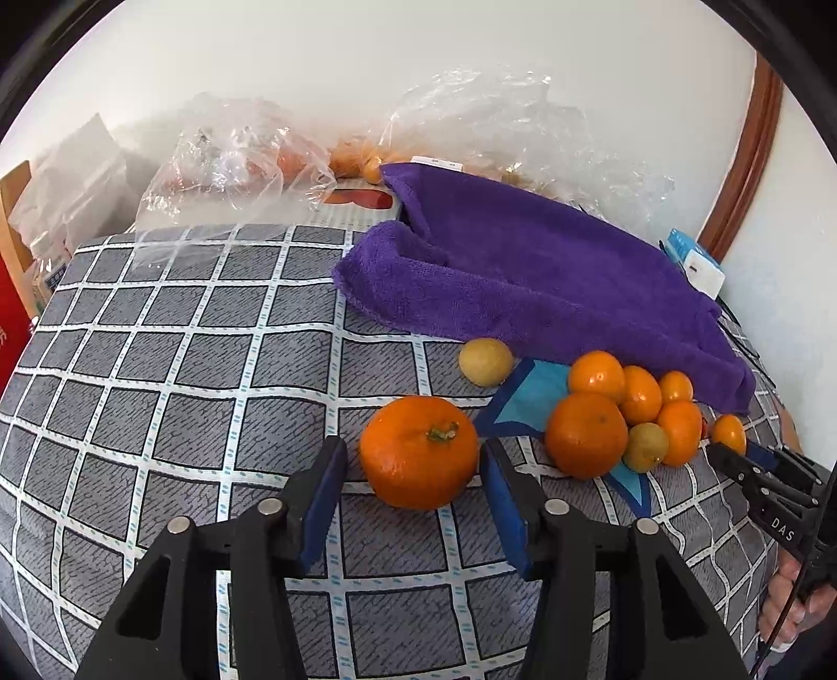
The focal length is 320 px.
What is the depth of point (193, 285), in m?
0.163
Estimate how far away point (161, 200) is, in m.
0.176
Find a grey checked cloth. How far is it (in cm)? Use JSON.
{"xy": [173, 366], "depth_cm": 12.7}
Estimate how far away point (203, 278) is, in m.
0.167
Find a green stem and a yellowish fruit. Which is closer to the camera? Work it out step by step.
Green stem: at (443, 434), depth ≈ 10.1 cm
Yellowish fruit: at (485, 361), depth ≈ 14.5 cm
Depths: 10.1 < 14.5
Closer to the camera: green stem
